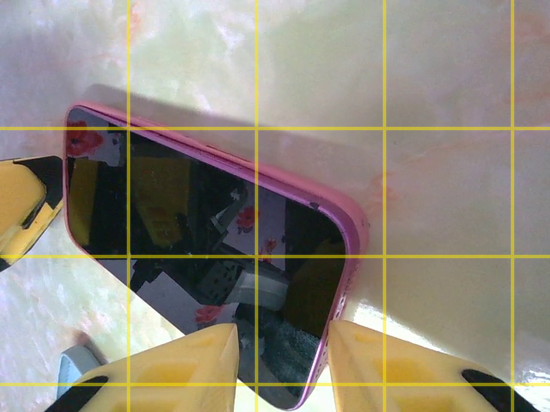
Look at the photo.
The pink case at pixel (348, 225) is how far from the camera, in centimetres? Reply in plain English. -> Relative to the camera, the pink case at pixel (348, 225) sits at a depth of 8.7 centimeters.
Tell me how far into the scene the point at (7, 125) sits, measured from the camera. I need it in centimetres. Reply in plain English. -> Relative to the camera, the point at (7, 125) sits at a depth of 22.0 centimeters.
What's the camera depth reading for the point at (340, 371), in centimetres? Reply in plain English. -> Relative to the camera, the point at (340, 371) sits at a depth of 7.8 centimeters.
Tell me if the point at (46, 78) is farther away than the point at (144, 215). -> Yes
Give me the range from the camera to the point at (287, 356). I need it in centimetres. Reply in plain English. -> From where the picture was taken, the point at (287, 356) is about 10.1 centimeters away.
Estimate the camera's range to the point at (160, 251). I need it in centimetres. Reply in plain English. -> The estimated depth of the point at (160, 251) from the camera is 13.1 centimeters.
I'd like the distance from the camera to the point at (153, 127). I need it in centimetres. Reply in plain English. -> The depth of the point at (153, 127) is 13.5 centimeters.
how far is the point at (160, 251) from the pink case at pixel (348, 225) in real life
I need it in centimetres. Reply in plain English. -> distance from the pink case at pixel (348, 225) to the point at (160, 251) is roughly 7.9 centimeters
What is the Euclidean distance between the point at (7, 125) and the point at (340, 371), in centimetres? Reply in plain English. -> The point at (7, 125) and the point at (340, 371) are 25.8 centimeters apart.
